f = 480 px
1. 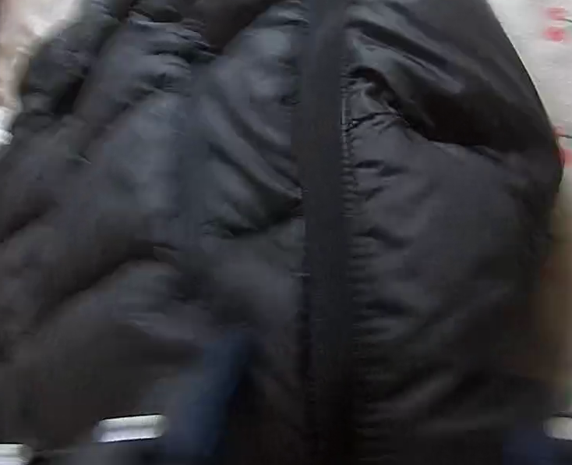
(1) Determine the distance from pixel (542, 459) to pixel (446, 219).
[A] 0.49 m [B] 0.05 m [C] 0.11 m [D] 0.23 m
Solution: B
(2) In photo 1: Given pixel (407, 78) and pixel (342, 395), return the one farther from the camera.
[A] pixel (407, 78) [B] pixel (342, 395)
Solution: A
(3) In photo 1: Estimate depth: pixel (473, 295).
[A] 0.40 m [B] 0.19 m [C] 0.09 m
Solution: C
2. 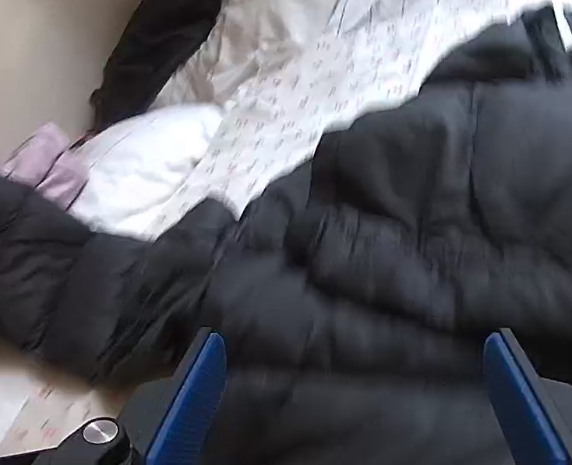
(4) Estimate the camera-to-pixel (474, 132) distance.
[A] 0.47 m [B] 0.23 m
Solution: B
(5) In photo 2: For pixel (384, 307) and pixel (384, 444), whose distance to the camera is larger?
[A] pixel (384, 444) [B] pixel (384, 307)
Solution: B
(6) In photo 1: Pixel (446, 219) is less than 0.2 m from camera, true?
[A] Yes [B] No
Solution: A
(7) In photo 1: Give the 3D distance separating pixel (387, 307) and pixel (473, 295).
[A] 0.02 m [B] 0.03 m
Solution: A
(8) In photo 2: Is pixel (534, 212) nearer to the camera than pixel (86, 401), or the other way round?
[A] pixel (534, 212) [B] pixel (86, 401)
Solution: A
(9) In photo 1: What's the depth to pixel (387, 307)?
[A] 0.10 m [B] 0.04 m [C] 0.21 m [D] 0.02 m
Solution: A
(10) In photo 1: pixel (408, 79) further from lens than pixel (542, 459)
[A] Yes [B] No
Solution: A
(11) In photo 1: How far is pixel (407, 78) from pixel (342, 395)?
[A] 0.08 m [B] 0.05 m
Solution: A
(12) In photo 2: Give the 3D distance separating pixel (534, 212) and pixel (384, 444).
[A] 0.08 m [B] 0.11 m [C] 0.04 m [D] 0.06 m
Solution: B
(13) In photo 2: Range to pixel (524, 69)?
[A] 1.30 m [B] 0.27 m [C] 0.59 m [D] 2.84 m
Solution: B
